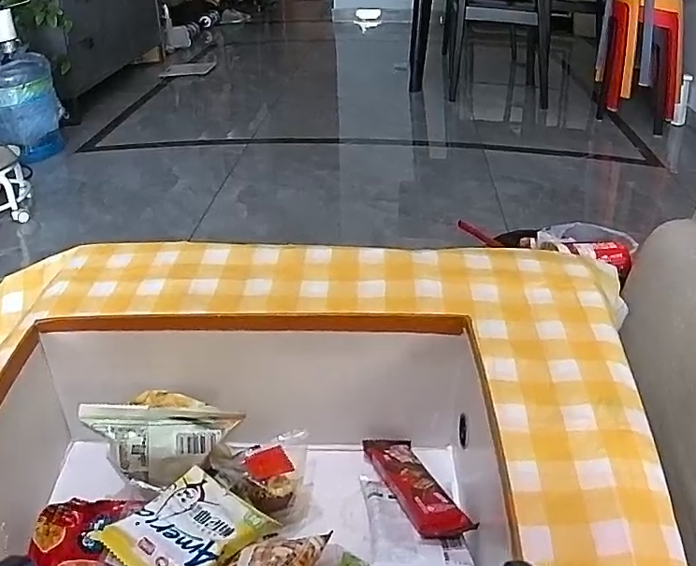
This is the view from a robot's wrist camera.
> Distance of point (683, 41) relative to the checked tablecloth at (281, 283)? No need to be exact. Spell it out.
Two hundred sixty-seven centimetres.
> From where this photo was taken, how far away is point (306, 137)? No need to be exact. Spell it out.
Two hundred forty centimetres.
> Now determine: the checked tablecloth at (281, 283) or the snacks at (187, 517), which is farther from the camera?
The checked tablecloth.
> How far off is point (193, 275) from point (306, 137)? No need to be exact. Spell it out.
One hundred seventy-five centimetres.
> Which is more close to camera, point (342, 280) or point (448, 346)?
Point (448, 346).
